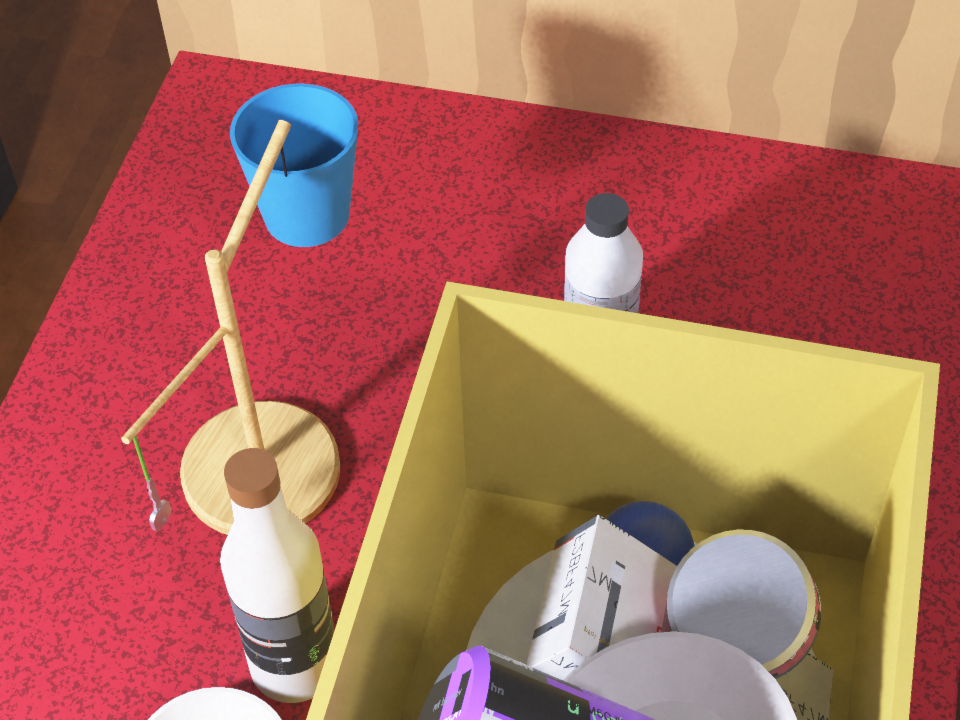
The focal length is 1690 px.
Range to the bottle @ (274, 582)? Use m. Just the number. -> 0.999
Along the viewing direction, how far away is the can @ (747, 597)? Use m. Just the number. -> 0.961
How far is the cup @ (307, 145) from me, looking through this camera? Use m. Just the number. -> 1.177
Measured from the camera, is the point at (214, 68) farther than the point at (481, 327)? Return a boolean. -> True
